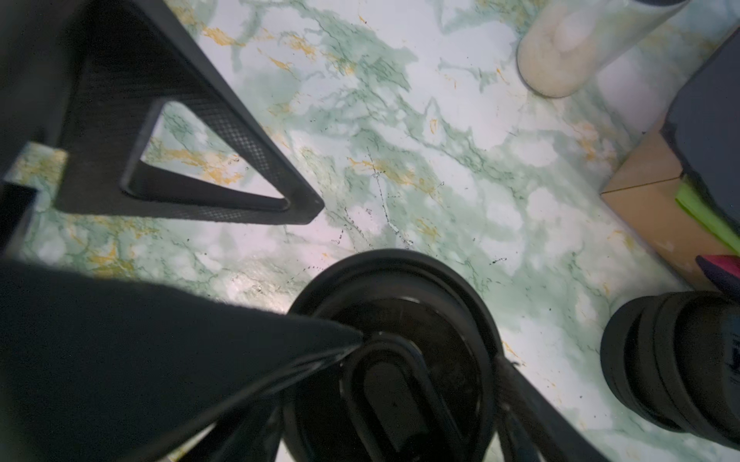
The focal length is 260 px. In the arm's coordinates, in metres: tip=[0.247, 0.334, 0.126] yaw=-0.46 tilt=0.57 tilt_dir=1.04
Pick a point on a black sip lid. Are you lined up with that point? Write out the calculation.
Black sip lid: at (400, 304)
Spot straight below the gripper: (387, 370)
Gap right in the image ~ 0.004 m
Gap up in the image ~ 0.024 m
Image right, in the arm's axes = (cos(yaw), sin(yaw)) = (cos(-0.46), sin(-0.46)) = (0.896, -0.444)
Image up, in the arm's axes = (-sin(yaw), cos(yaw)) = (0.444, 0.896)
Move = gap right * image right + gap up * image up = 0.004 * (0.896, -0.444) + 0.024 * (0.444, 0.896) = (0.014, 0.020) m
Goal = tip + move = (0.247, 0.334) + (0.014, 0.020) = (0.261, 0.354) m
Distance to move = sqrt(0.014**2 + 0.020**2) = 0.024 m
Lined up (within 0.02 m)? 0.024 >= 0.02, so no
